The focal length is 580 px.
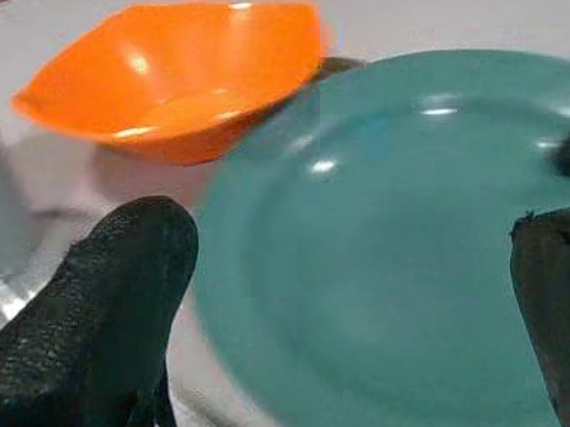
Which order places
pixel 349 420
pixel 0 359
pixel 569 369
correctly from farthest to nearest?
pixel 349 420 > pixel 569 369 > pixel 0 359

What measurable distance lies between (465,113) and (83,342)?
28.9 centimetres

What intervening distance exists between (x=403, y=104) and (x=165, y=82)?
18.3cm

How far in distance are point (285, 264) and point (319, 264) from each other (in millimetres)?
15

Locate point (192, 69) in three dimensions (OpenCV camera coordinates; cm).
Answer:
(-6.7, -10.4, 41.8)

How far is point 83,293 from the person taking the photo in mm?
69

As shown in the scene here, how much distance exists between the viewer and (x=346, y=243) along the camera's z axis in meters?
0.27

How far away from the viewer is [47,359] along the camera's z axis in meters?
0.06

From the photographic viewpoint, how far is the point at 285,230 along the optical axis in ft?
0.91

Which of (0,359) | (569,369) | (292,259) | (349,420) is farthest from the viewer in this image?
(292,259)

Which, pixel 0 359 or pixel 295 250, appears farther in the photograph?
pixel 295 250

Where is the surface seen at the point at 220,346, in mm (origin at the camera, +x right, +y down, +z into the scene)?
(-24, 50, 223)

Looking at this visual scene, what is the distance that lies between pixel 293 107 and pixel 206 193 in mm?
77

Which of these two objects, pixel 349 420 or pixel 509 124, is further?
pixel 509 124

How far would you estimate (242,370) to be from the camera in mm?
214

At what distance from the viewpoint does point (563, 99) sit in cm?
29.8

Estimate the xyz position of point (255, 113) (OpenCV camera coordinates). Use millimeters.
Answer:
(-15, -52, 300)

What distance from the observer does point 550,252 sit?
85 mm

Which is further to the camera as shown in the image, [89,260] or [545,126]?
[545,126]

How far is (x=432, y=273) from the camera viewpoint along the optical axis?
0.25 m

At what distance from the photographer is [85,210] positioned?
1.101 feet

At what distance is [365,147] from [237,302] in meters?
0.12
